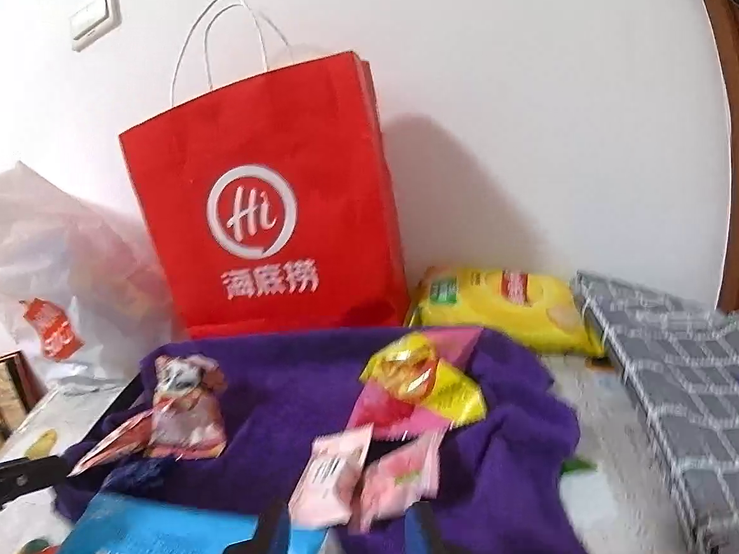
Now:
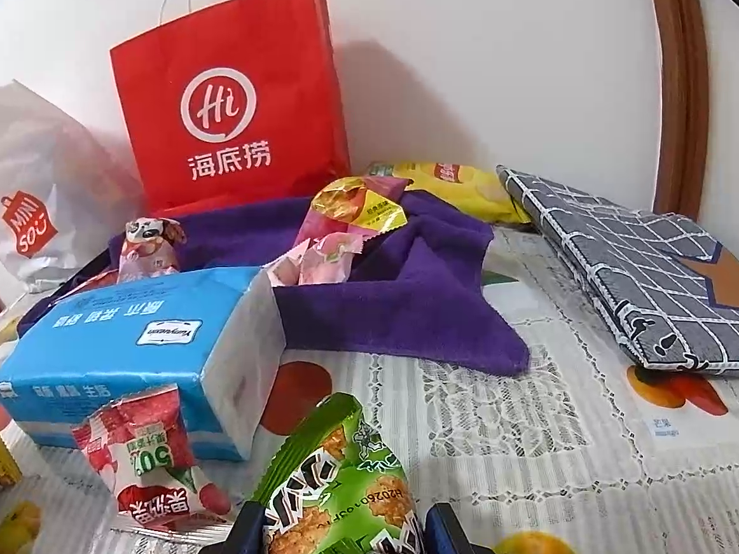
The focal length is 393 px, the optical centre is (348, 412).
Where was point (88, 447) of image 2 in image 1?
out of view
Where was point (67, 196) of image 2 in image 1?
[89, 308]
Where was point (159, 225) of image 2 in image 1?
[195, 374]
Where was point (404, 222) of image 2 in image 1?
[481, 415]
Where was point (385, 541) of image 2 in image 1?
out of view
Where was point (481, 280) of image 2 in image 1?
[560, 478]
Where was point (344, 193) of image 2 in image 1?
[409, 363]
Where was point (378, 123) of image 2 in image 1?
[434, 219]
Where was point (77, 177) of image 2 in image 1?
[99, 286]
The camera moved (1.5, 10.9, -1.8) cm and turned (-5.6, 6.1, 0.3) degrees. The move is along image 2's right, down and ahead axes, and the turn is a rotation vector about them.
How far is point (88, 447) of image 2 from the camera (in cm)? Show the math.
In image 1: out of view, so can't triangulate
Depth by eye ≈ 13.6 cm
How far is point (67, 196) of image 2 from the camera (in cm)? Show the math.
In image 1: (89, 308)
Lens distortion: too large to triangulate
Depth by eye ≈ 31.0 cm
